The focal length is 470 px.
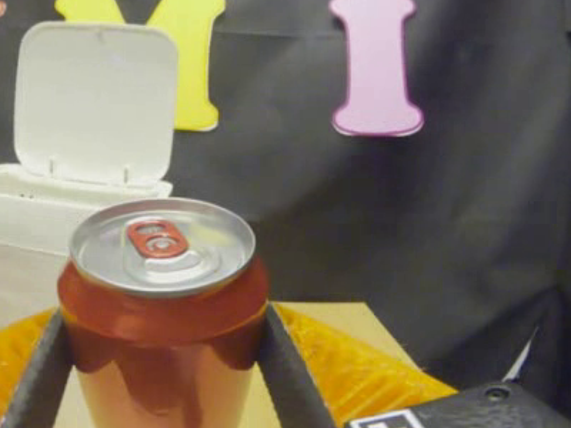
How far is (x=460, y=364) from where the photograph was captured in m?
0.883

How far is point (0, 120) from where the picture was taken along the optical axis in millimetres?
771

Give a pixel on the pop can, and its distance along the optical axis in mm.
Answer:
(163, 328), 110 mm

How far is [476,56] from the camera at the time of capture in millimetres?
770

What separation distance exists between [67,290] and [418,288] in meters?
0.837

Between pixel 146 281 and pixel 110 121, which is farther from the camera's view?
pixel 110 121

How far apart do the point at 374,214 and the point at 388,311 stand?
0.231 metres

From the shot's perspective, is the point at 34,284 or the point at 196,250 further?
the point at 34,284

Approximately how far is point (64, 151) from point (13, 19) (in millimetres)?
539

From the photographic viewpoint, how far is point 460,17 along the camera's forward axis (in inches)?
29.63

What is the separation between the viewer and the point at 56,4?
2.436 feet

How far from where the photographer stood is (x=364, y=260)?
0.870m

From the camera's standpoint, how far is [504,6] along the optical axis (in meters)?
0.744

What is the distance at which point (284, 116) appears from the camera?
0.798 m

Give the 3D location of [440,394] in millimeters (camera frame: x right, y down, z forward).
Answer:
(39, 50, 96)

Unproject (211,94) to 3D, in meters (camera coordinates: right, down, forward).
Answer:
(-0.132, -0.246, 0.798)

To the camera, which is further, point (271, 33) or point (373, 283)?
point (373, 283)

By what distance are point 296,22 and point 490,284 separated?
698 millimetres
